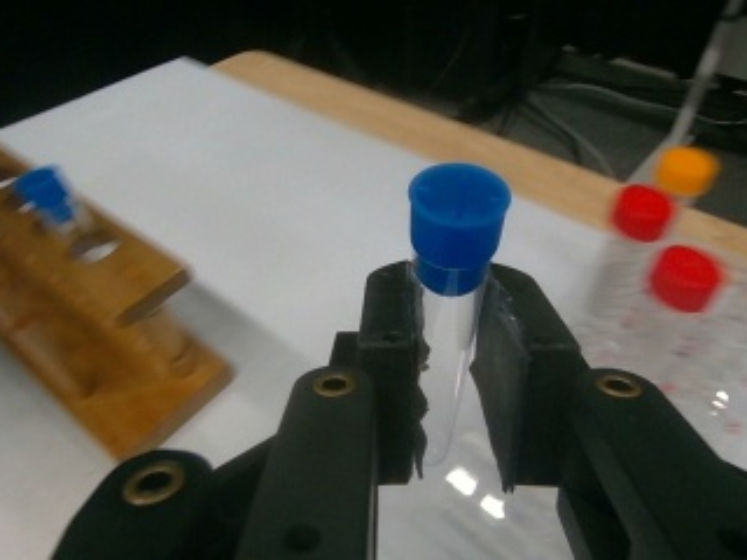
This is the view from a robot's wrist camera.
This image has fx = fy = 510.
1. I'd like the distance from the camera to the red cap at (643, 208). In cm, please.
17.4 centimeters.
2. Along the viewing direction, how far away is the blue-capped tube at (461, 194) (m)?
0.070 meters.
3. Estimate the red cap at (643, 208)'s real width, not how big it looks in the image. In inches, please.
0.7 inches.
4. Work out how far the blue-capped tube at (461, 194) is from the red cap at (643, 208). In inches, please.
5.1 inches.
